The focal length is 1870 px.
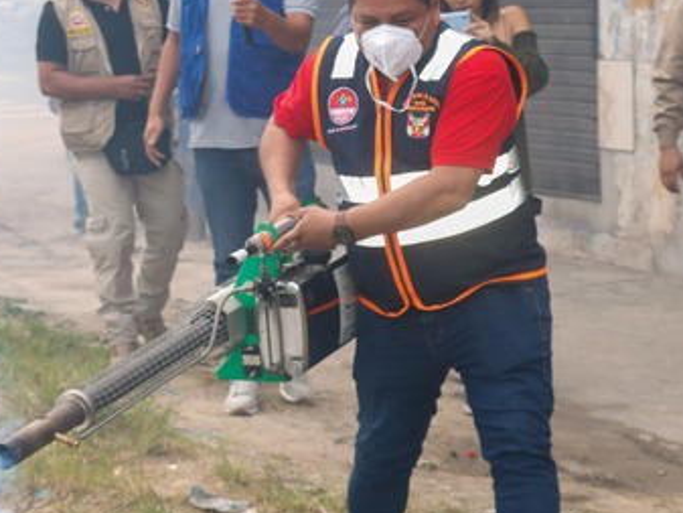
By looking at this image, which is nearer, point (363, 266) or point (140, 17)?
point (363, 266)

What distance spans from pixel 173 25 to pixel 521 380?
323cm

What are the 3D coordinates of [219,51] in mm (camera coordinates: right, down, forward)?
(-464, -782, 7130)

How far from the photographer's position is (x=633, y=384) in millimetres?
7762

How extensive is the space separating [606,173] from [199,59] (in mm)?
3519

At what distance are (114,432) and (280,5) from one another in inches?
68.4

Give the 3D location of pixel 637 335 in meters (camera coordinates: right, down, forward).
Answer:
(1.34, 0.36, 8.61)

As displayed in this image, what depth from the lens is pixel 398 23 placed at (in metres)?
4.47

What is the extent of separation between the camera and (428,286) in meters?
4.51

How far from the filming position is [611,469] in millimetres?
6549

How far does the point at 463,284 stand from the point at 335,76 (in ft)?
1.98

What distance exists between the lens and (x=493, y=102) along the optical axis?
14.6ft

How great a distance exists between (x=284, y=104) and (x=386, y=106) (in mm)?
400

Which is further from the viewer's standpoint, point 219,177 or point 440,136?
point 219,177

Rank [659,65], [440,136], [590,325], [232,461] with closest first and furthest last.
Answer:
[440,136] → [232,461] → [659,65] → [590,325]

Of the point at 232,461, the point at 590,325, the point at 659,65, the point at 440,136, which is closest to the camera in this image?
the point at 440,136

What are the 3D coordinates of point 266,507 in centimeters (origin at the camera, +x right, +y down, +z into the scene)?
(-23, 76, 564)

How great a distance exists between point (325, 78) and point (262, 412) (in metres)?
2.67

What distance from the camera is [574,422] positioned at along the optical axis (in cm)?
719

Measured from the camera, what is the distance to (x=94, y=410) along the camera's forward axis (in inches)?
169

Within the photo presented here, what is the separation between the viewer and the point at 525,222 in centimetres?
462

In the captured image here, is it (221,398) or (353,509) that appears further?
(221,398)

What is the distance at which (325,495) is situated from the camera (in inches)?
225
